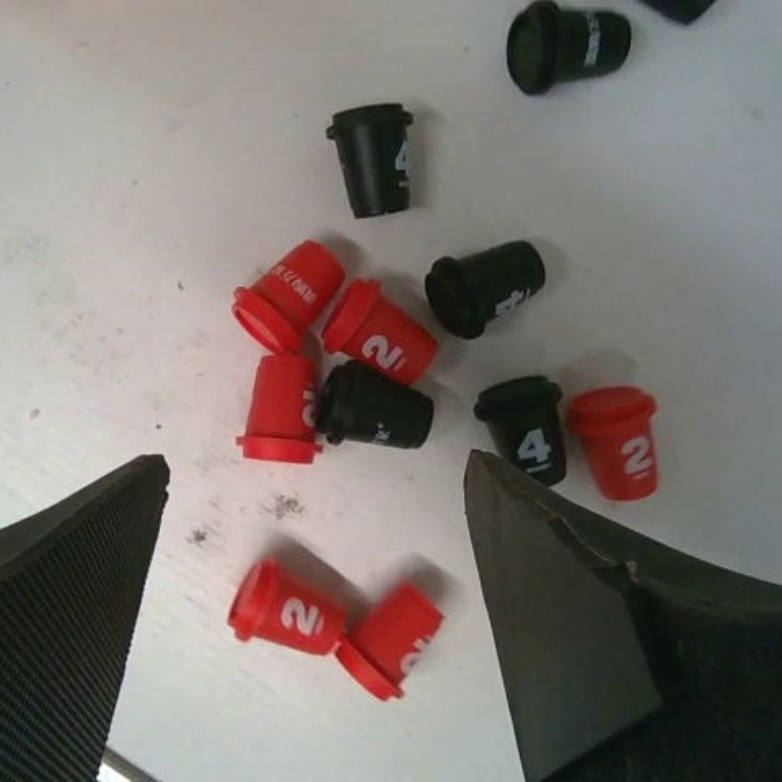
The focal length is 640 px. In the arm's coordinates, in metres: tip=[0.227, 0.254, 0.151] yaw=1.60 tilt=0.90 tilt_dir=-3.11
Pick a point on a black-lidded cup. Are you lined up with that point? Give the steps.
Black-lidded cup: pixel (364, 406)
Where the gripper would land, going straight down: (306, 446)
Error right in the image ≈ 0.022 m
Error up in the image ≈ 0.015 m
Image right, in the arm's axes = (cos(yaw), sin(yaw)) = (cos(1.60), sin(1.60)) = (-0.029, 1.000)
Image up, in the arm's axes = (-sin(yaw), cos(yaw)) = (-1.000, -0.029)
Move = error right × image right + error up × image up = 0.022 × (-0.029, 1.000) + 0.015 × (-1.000, -0.029) = (-0.016, 0.022) m
Target = tip + move = (0.227, 0.254) + (-0.016, 0.022) = (0.211, 0.276) m
Distance to move = √((-0.016)² + 0.022²) = 0.027 m
Lined up (within 0.02 m)? 0.027 ≥ 0.02, so no
